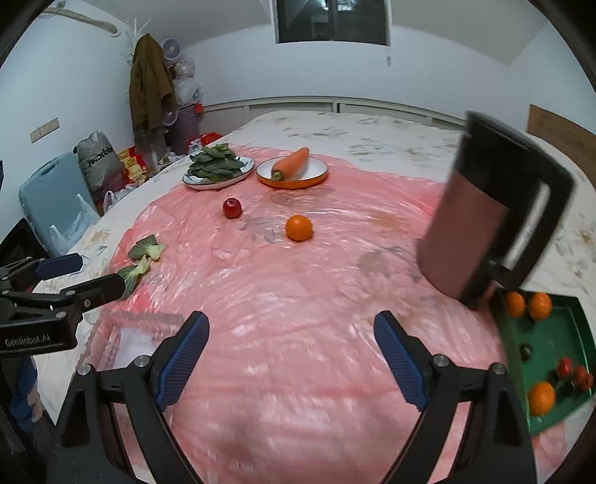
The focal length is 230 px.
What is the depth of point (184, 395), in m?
0.172
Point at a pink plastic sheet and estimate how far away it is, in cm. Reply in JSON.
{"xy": [298, 317], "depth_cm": 24.0}
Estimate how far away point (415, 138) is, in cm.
83.2
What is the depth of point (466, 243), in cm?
22.1
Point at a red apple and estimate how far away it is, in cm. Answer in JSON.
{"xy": [232, 207], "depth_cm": 39.1}
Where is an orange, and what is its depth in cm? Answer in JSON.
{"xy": [298, 228], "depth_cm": 34.1}
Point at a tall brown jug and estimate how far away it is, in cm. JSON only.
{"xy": [481, 216], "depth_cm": 19.2}
